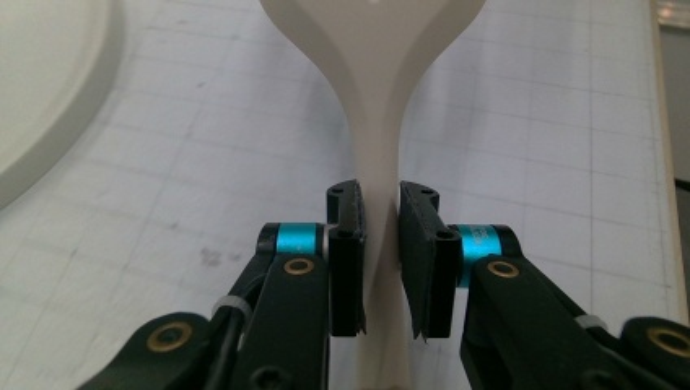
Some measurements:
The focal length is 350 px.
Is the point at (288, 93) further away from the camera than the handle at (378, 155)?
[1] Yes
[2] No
[1]
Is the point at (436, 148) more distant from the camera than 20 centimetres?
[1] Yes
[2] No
[2]
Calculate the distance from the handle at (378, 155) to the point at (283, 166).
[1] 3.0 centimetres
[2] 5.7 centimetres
[2]
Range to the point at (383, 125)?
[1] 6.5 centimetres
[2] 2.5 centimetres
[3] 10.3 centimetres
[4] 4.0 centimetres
[3]
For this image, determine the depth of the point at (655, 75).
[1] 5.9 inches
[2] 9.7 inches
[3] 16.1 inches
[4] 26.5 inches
[1]
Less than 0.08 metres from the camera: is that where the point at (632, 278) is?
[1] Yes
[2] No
[2]
